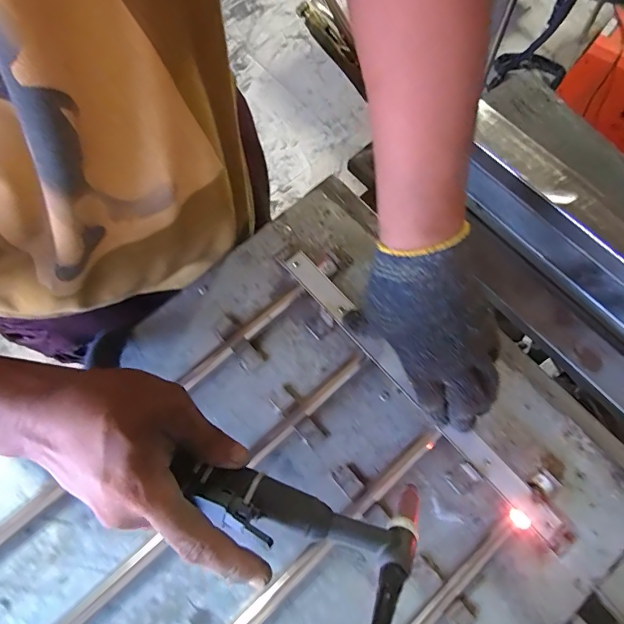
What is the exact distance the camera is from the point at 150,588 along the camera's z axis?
0.39m

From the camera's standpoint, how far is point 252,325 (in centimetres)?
45.3

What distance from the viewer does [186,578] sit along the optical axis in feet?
1.29

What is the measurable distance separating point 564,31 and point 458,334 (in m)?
2.17

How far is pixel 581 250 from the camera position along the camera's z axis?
434mm

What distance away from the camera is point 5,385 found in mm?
267

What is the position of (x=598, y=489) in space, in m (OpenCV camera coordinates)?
(0.271, 0.167, 0.393)

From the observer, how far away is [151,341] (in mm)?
457

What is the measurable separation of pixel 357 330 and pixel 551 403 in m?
0.21

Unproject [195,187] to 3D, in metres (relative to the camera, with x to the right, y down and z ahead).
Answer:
(-0.094, -0.102, 0.350)

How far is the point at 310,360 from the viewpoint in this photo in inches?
17.75

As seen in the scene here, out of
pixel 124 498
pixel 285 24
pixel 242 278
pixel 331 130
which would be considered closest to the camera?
pixel 124 498

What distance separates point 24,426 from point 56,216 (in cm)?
13.1

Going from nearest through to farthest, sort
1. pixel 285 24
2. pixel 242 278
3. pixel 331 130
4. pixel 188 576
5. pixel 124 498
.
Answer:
pixel 124 498 < pixel 188 576 < pixel 242 278 < pixel 331 130 < pixel 285 24

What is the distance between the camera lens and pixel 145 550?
0.40m

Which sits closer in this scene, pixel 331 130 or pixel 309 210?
pixel 309 210

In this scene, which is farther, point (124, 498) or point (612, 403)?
point (612, 403)

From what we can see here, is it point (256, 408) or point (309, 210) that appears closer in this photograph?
point (256, 408)

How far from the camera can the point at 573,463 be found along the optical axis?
1.319ft

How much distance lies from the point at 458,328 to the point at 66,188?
11.28 inches

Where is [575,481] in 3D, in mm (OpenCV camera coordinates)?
(252, 161, 397)

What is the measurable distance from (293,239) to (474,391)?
10.28 inches

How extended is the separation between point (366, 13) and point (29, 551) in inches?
20.29
